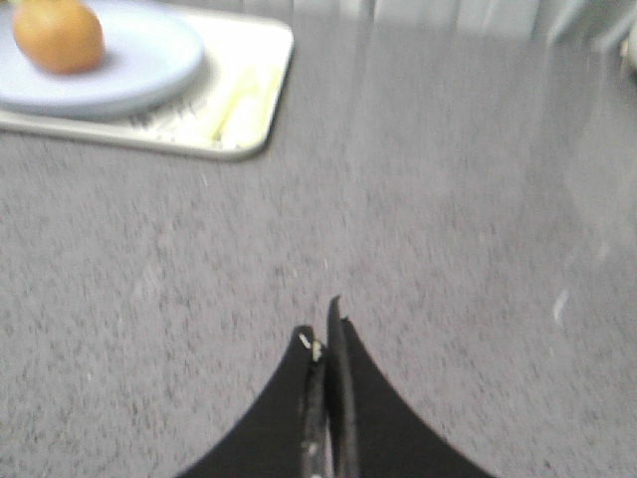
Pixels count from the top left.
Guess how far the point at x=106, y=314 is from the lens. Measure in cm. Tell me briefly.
In camera coordinates, the point at x=106, y=314 has a depth of 27.8 centimetres.
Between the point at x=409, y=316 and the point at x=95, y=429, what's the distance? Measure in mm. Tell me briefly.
The real-world distance between the point at x=409, y=316 and the point at x=95, y=429 is approximately 179 millimetres.
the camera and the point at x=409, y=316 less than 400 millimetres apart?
Yes.
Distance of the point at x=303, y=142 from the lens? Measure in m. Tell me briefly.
In camera coordinates, the point at x=303, y=142 has a depth of 0.436 metres.
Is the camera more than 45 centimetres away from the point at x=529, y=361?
No.
